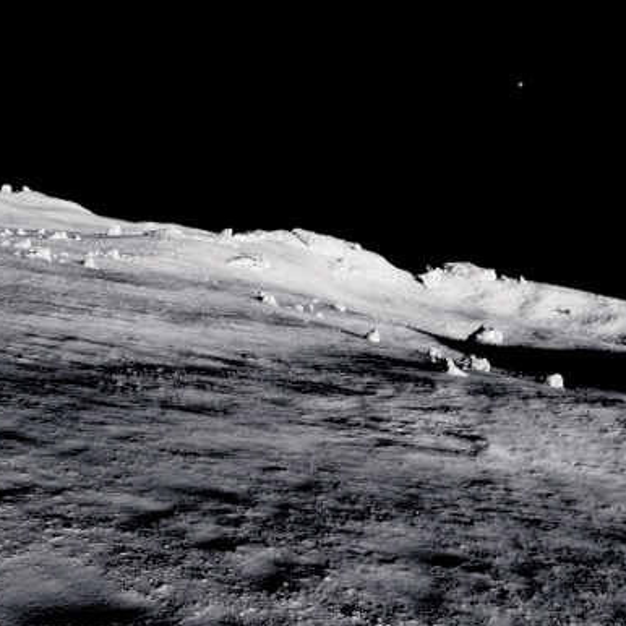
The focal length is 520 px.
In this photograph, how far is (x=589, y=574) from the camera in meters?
9.62

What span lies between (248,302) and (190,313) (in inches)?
1026

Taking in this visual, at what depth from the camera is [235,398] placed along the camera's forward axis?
1828 cm

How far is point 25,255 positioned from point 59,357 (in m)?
52.3

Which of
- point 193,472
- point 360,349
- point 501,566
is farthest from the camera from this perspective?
point 360,349

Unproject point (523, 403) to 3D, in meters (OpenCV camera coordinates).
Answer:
(10.38, 4.59, 27.22)

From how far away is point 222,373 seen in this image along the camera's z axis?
22219 millimetres

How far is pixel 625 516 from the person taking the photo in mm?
14733

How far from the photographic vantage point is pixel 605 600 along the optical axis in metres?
8.63

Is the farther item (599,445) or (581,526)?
(599,445)

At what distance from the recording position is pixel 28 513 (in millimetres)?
6700

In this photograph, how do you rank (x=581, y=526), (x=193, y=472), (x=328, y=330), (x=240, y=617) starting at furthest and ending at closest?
(x=328, y=330), (x=581, y=526), (x=193, y=472), (x=240, y=617)

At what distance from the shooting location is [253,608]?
19.2 ft

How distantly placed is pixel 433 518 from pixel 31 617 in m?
8.01

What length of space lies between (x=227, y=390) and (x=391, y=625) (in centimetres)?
1376

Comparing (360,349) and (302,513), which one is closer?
(302,513)

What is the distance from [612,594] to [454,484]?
201 inches

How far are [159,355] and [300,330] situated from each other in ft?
81.2

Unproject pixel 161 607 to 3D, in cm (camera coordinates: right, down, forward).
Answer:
(-166, 319, 542)

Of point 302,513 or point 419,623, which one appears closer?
point 419,623

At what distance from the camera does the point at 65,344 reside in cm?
2051

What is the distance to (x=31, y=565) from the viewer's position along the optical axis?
18.2ft

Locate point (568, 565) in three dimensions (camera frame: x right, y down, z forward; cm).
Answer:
(457, 460, 986)
